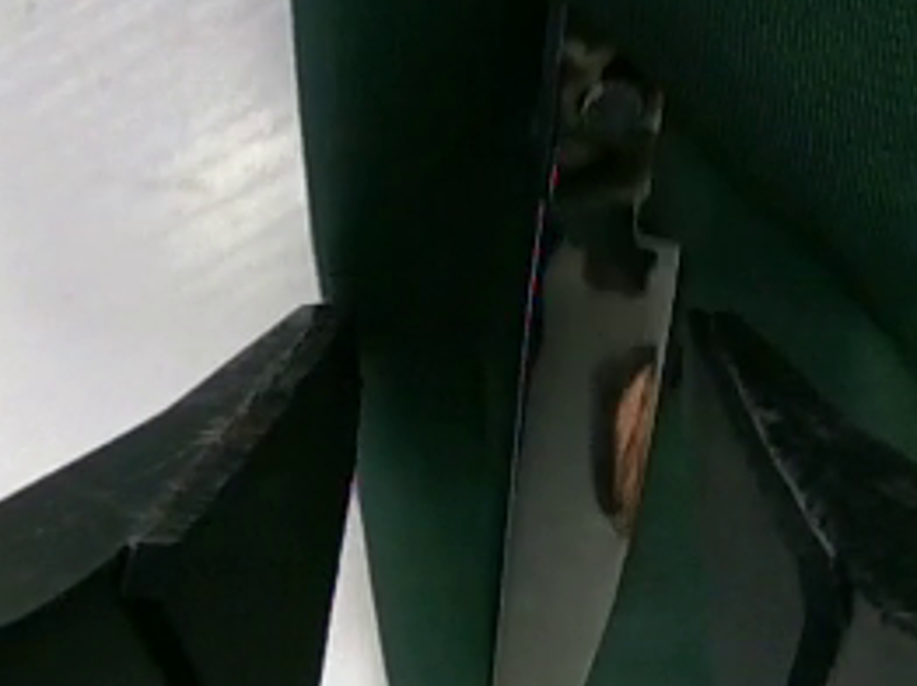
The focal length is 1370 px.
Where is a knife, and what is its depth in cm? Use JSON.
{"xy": [603, 278], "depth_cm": 15.0}
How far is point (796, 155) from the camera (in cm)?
12.9
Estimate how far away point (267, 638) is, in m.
0.108
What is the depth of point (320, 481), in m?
0.129
